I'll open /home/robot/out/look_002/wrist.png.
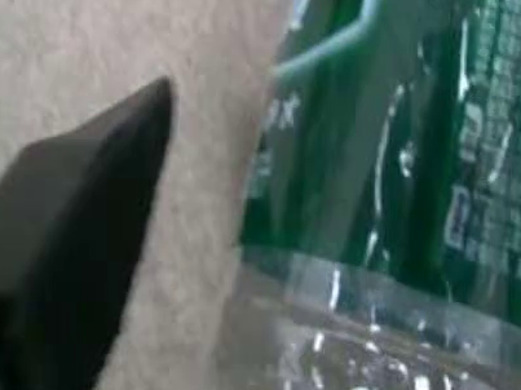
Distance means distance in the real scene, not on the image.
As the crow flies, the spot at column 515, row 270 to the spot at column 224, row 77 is 0.09 meters.
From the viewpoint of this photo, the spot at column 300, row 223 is 0.10 meters away.
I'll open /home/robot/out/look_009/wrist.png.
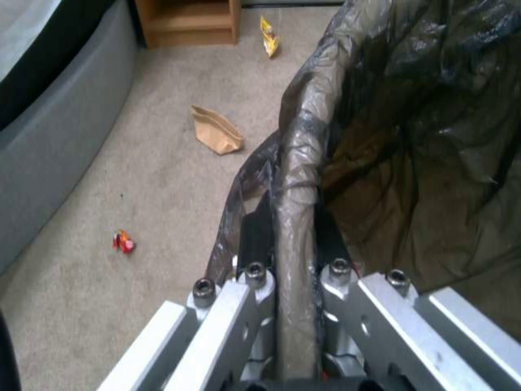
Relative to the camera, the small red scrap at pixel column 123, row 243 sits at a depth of 0.65 meters.
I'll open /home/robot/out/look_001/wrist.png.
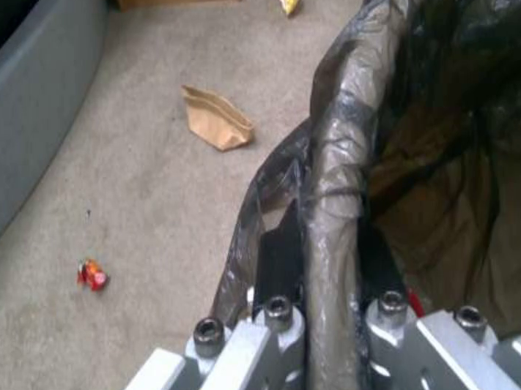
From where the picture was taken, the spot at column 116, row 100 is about 0.93 meters away.
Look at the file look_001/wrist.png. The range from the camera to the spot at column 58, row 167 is 0.82 meters.
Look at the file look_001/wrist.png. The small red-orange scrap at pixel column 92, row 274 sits 0.66 meters from the camera.
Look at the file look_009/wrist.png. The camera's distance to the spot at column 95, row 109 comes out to 0.79 meters.
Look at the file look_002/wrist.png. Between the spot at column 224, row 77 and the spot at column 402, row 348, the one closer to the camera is the spot at column 402, row 348.
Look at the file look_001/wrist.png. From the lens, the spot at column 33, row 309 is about 0.65 meters away.
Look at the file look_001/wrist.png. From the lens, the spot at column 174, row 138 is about 0.84 meters away.
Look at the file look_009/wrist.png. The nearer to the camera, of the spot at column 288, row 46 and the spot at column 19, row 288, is the spot at column 19, row 288.
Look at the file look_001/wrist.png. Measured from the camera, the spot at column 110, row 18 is 1.15 meters away.
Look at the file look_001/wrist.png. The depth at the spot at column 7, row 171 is 0.72 meters.
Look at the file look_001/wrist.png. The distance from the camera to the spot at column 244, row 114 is 0.86 meters.
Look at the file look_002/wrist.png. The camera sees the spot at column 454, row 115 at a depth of 0.09 meters.
